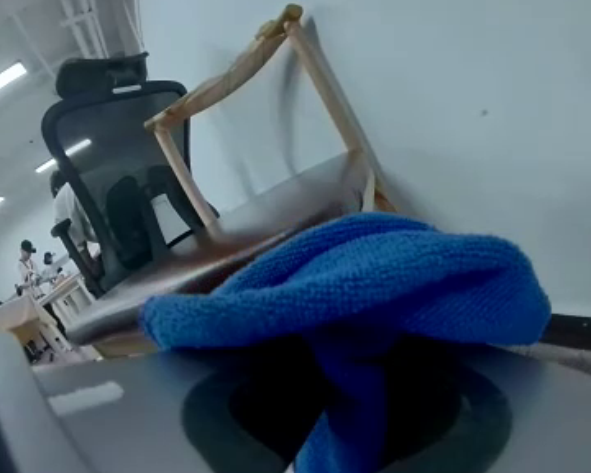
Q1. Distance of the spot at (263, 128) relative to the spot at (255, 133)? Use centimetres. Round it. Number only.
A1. 7

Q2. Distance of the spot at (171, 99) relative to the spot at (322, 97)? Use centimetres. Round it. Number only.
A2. 72

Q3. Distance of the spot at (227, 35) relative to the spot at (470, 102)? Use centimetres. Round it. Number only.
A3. 66

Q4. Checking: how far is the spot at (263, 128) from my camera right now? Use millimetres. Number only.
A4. 679

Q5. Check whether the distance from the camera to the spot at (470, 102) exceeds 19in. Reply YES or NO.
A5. NO

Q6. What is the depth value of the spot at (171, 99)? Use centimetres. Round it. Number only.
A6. 81

